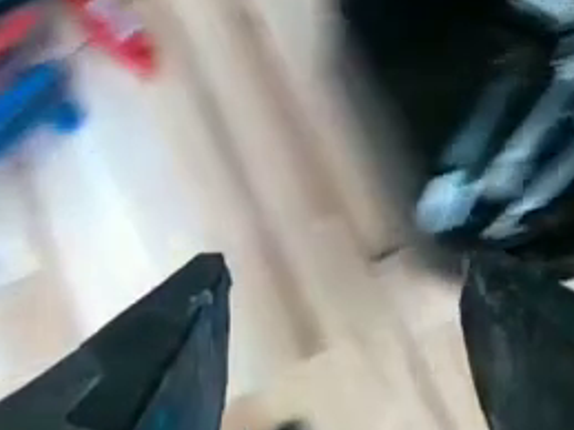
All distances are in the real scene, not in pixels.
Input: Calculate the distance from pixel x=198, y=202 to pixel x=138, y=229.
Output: 0.038 m
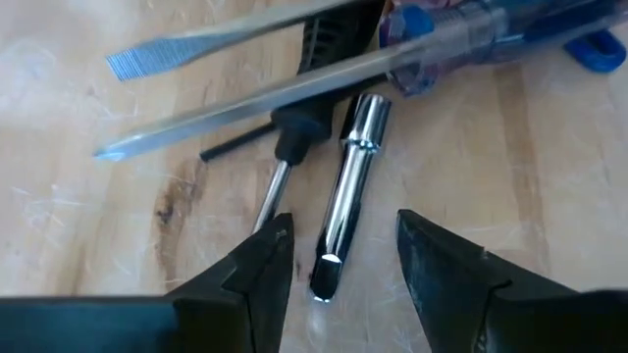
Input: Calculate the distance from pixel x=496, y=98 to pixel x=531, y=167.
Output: 0.030 m
